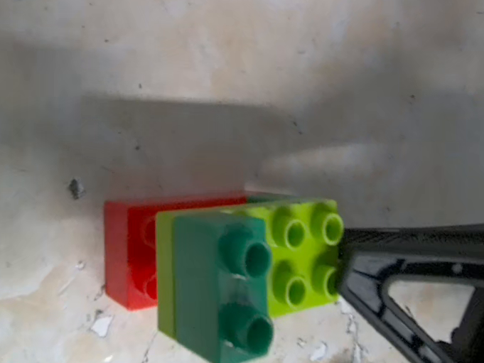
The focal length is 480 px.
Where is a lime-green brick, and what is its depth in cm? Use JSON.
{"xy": [301, 223], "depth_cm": 14.3}
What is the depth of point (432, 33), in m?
0.267
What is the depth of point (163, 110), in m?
0.181
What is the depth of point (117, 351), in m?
0.169
